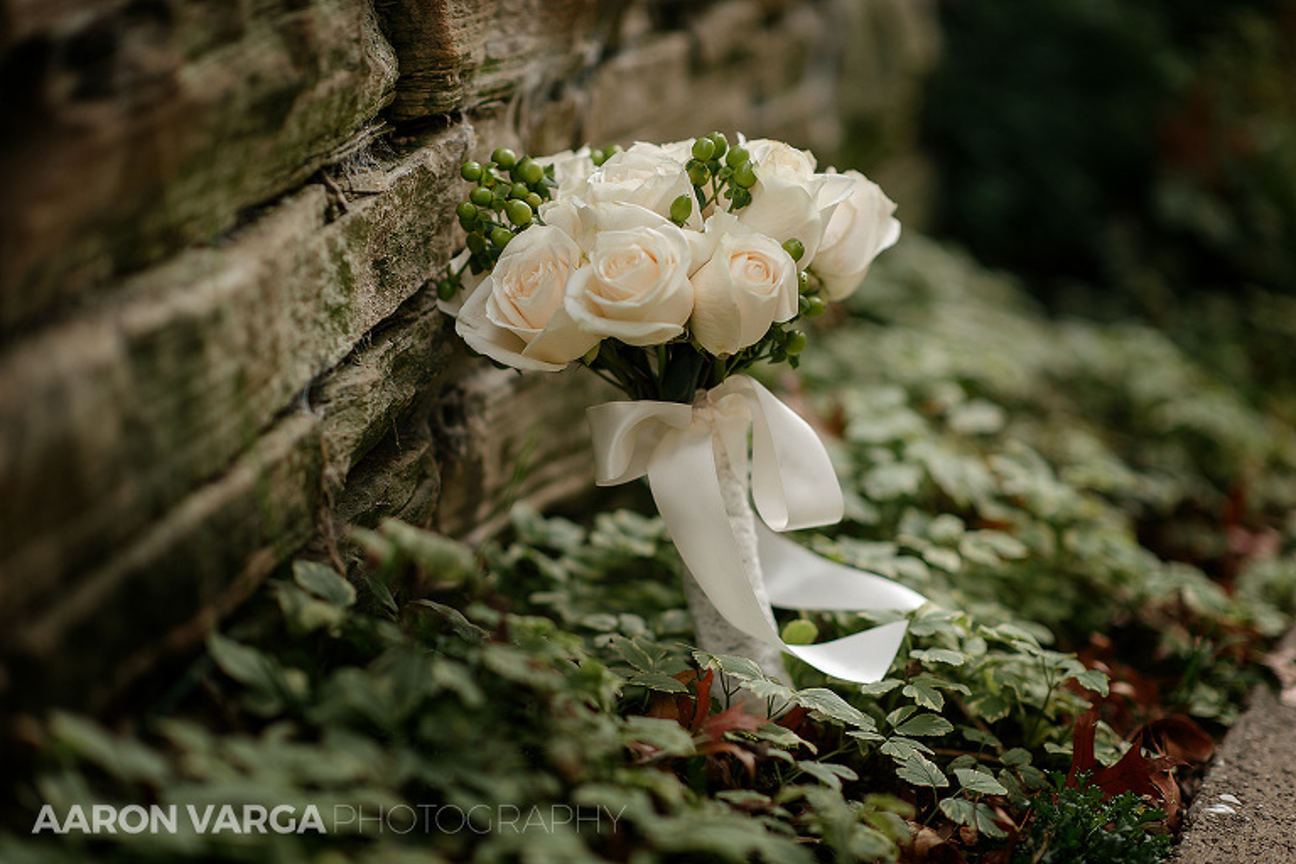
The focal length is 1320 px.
Depth ordering question: the green berry cluster at (496,210) in front of the spot at pixel (29,638) relative to the camera?
[1] No
[2] Yes
Answer: [1] No
Camera-to-ribbon tail at (706,530) range?
[1] 1.252 m
[2] 0.695 m
Answer: [2] 0.695 m
Please tell me the depth of the green leaf at (832,707) as seen from the camera.
[1] 0.679 m
[2] 0.392 m
Answer: [1] 0.679 m
Can you measure the white rose at (527,304) to the green leaf at (832,707)?
[1] 0.123 m
[2] 0.257 m
Answer: [2] 0.257 m
camera to the white rose at (527,304) distance pls
[1] 0.344 m
[2] 0.636 m
Answer: [2] 0.636 m
